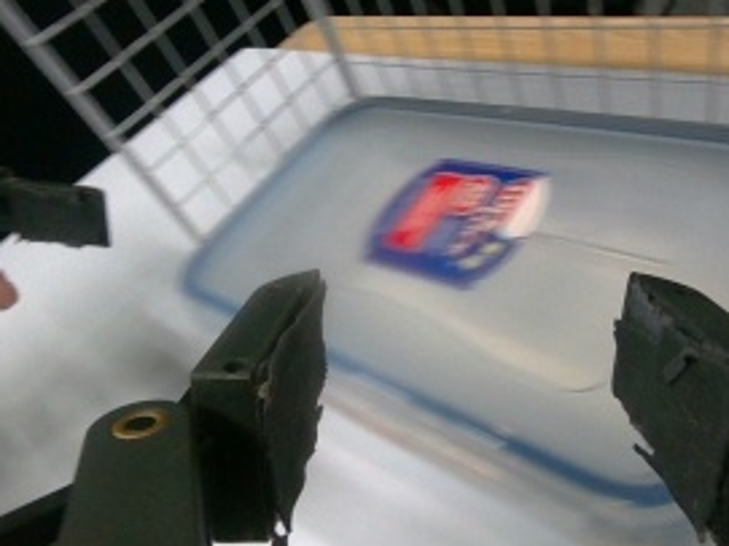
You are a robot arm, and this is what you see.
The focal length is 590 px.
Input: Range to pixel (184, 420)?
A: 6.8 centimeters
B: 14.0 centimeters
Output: A
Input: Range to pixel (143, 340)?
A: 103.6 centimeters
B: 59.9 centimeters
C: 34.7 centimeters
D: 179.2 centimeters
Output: C
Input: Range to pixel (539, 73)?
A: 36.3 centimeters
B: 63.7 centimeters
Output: A
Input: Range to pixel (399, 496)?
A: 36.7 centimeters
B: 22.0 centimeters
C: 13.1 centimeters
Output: B
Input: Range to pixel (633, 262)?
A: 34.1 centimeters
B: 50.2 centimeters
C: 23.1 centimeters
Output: C
